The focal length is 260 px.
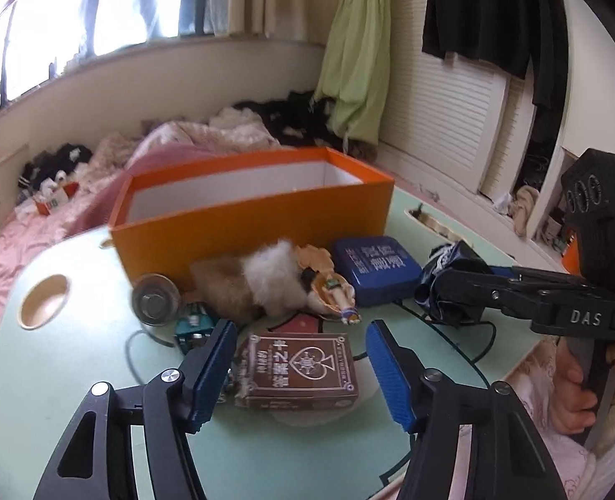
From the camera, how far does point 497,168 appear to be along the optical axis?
2.121 feet

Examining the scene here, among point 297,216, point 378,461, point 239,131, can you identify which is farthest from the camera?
point 239,131

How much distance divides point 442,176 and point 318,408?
96.1cm

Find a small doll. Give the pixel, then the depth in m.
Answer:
[334,288], 0.169 m

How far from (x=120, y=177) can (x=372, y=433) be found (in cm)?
43.1

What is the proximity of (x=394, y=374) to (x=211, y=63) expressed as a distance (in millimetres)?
1461

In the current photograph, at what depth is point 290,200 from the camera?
0.181 metres

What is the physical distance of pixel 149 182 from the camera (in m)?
0.226

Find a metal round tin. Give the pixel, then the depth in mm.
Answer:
(154,298), 150 mm

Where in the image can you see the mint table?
(72, 376)

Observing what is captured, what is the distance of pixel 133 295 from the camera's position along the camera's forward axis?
5.74 inches

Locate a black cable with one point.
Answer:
(128, 352)

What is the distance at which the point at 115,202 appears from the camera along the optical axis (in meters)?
0.277

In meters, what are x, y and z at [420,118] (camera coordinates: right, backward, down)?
(0.455, -0.856, -0.530)

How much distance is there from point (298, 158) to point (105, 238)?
259 millimetres

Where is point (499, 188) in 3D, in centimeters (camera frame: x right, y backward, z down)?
(64.3, -66.1, -21.0)

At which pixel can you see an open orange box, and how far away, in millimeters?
(255, 213), 173 millimeters

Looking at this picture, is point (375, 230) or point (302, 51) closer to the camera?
point (375, 230)

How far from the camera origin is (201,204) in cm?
26.9

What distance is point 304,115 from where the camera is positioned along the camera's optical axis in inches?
45.27

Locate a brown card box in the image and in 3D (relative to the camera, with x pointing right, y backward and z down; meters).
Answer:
(301, 365), at (-0.003, -0.123, 0.060)

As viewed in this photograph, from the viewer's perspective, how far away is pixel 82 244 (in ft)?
0.738

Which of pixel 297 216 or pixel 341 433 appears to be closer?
pixel 341 433
